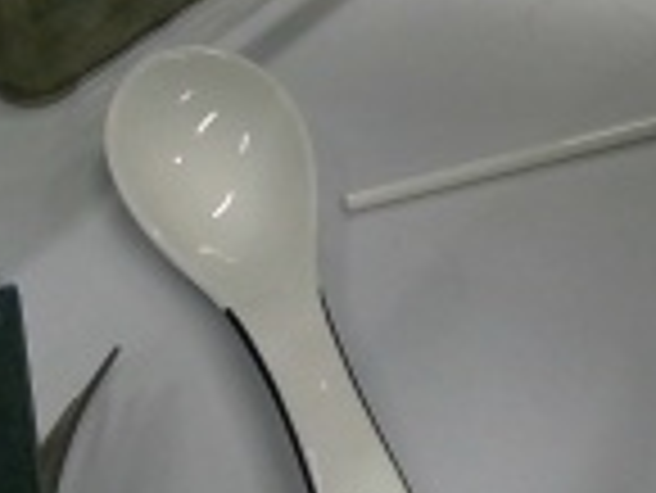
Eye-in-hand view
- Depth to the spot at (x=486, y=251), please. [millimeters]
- 219 millimeters.
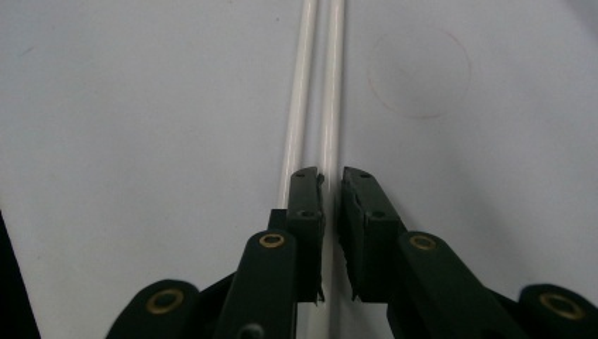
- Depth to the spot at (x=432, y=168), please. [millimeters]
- 111 millimeters.
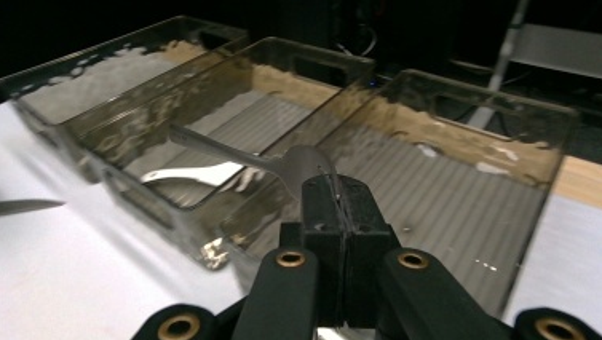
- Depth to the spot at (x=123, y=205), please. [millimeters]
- 319 millimeters.
